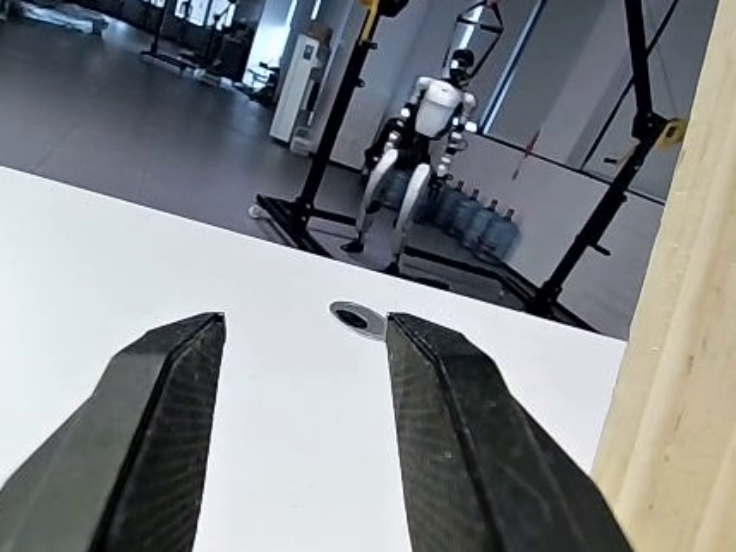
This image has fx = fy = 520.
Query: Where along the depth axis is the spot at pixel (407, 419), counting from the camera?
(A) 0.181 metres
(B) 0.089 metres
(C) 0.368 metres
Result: B
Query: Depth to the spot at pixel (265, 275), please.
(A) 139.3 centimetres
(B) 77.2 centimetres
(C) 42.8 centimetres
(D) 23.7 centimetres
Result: C
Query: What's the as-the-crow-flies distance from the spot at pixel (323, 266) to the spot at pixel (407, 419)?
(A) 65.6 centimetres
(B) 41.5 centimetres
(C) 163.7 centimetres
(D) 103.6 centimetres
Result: B
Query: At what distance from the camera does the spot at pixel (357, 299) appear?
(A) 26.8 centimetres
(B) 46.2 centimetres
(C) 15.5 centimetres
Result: B
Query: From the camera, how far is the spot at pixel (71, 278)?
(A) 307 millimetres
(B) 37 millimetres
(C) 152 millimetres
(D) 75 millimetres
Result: A
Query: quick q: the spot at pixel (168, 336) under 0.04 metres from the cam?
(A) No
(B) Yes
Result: A
